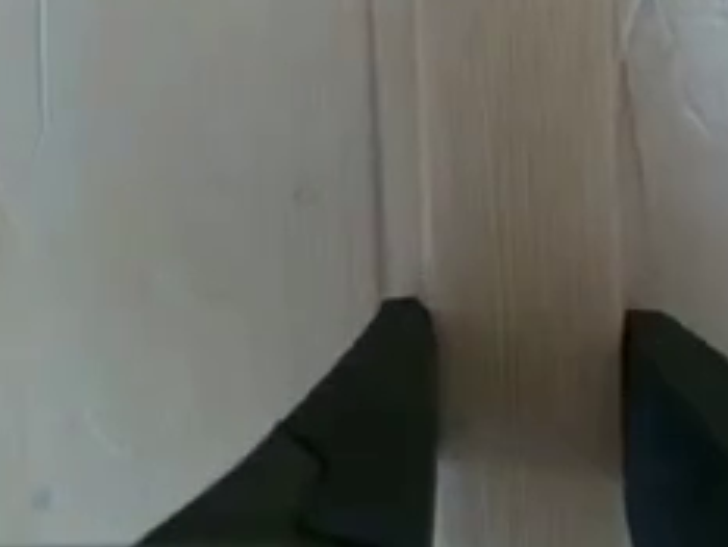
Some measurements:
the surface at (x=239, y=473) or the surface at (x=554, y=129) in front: The surface at (x=239, y=473)
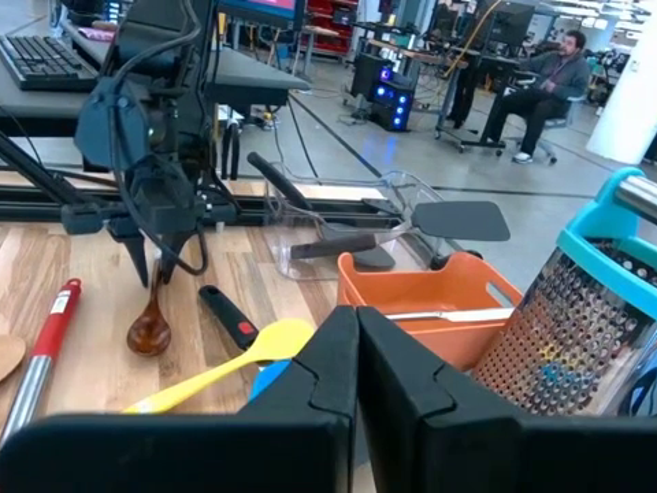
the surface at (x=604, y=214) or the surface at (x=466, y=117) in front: The surface at (x=604, y=214)
